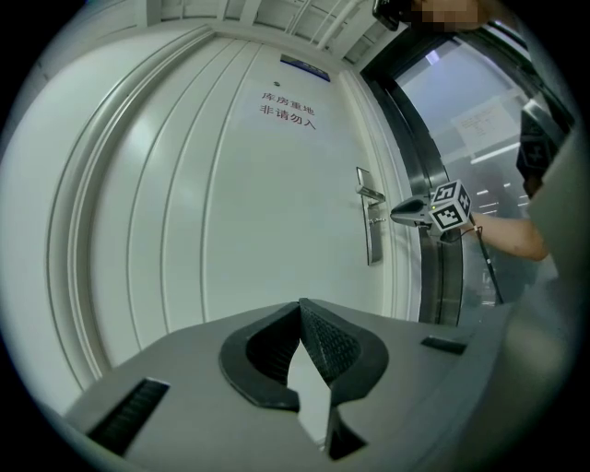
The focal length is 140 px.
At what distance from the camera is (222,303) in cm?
22.6

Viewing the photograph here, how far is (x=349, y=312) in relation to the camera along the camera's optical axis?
85mm

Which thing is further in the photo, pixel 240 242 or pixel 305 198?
pixel 305 198

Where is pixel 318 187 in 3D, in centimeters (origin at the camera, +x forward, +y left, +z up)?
(35.6, -5.5, 12.6)

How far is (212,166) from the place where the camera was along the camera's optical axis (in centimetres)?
24.9

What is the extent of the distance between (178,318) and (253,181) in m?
0.315

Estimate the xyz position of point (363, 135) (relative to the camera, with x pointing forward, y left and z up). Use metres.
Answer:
(0.503, -0.291, 0.443)

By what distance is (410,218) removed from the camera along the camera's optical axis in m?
0.295

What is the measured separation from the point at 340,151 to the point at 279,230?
355 millimetres

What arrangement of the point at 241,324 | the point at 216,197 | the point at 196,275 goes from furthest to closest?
the point at 216,197 → the point at 196,275 → the point at 241,324

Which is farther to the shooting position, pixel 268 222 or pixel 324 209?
pixel 324 209

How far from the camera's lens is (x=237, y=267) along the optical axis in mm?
248

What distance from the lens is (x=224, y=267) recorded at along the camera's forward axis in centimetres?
23.8

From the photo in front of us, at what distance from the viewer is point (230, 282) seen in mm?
238

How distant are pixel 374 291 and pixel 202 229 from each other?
493 mm

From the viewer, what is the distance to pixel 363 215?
42.0cm

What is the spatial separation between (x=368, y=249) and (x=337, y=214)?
6.01 inches

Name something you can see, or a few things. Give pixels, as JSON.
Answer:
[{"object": "forearm", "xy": [516, 235]}]
